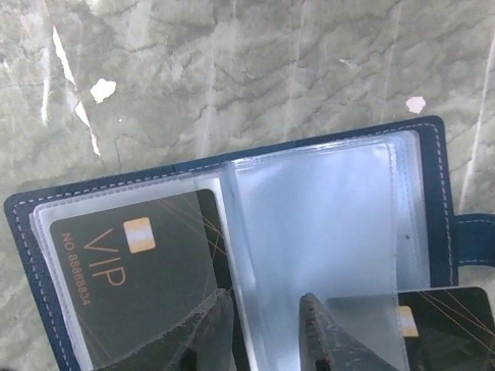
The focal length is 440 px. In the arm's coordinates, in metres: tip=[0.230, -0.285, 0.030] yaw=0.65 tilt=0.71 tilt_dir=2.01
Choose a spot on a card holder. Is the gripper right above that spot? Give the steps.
Card holder: pixel (315, 214)
Going straight down, the gripper lands at: (259, 286)
Error right in the image ≈ 0.020 m
Error up in the image ≈ 0.028 m
Image right, in the arm's axes = (cos(yaw), sin(yaw)) = (cos(0.65), sin(0.65)) = (0.796, 0.605)
Image up, in the arm's axes = (-sin(yaw), cos(yaw)) = (-0.605, 0.796)
Move = error right * image right + error up * image up = 0.020 * (0.796, 0.605) + 0.028 * (-0.605, 0.796) = (-0.001, 0.034) m
Target = tip + move = (0.230, -0.285) + (-0.001, 0.034) = (0.229, -0.251) m
Distance to move = sqrt((-0.001)^2 + 0.034^2) = 0.034 m
Lined up (within 0.02 m)? 0.034 >= 0.02, so no
